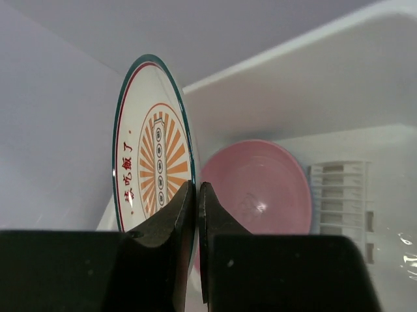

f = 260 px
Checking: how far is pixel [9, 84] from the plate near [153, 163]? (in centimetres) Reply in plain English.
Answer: Roughly 58.2 cm.
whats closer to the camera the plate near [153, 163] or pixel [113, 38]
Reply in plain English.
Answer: The plate near [153, 163] is nearer.
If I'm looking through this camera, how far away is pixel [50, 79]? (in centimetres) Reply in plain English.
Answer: It's 62.7 cm away.
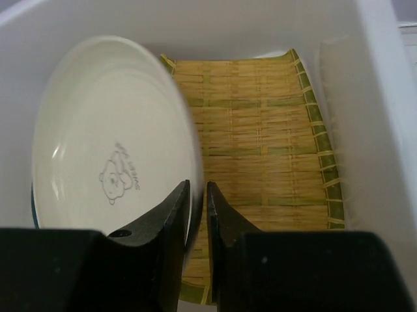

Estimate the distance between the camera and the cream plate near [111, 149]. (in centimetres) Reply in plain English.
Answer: About 18.9 cm.
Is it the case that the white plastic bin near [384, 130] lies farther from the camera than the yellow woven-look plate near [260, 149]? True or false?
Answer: False.
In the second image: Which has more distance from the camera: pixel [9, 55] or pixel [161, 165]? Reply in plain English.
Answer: Pixel [9, 55], I'd say.
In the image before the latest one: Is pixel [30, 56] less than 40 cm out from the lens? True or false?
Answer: False.
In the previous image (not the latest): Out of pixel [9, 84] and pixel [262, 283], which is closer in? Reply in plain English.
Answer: pixel [262, 283]
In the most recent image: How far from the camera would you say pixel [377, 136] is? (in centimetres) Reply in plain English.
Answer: That's 10.8 cm.
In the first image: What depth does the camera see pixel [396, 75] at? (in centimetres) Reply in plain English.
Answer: 20.3 cm from the camera.
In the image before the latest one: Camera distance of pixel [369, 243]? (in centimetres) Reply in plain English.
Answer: Pixel [369, 243] sits about 25.0 cm away.
